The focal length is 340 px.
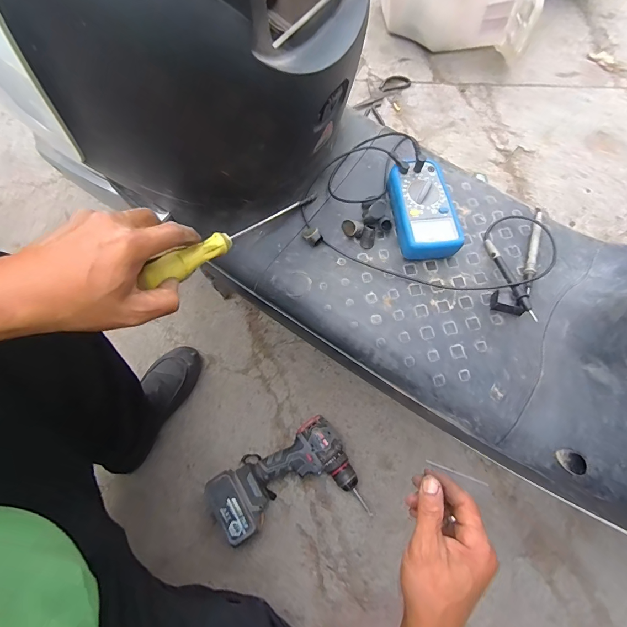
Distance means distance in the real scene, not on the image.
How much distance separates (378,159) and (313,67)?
0.212m

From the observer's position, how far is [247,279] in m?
0.441

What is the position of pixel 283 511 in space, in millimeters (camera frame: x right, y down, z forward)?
(-55, 367, 635)

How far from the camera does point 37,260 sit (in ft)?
0.786

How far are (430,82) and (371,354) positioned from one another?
988 mm

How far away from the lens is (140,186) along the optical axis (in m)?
0.411

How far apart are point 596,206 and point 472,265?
2.259ft

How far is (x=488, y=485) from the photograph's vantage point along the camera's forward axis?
2.079 ft

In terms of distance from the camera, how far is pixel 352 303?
418 mm

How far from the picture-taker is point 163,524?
2.063 ft

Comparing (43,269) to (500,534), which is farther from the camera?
(500,534)

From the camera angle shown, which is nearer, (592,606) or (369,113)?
(592,606)

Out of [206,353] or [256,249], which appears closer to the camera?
[256,249]

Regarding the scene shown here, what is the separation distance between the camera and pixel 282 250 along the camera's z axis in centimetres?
43.8

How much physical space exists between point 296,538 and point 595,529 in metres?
0.534

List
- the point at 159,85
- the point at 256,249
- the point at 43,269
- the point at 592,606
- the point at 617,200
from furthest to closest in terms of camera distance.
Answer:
1. the point at 617,200
2. the point at 592,606
3. the point at 256,249
4. the point at 159,85
5. the point at 43,269

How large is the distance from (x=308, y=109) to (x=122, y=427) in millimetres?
573

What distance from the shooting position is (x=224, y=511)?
0.572m

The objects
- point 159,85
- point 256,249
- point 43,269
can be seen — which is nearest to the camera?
point 43,269

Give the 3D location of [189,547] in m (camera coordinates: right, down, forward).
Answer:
(-0.221, 0.417, 0.613)

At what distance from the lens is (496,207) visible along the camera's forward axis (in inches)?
18.24

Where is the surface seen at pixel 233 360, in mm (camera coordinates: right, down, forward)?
(-173, 101, 744)

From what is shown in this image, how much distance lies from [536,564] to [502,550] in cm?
5.6
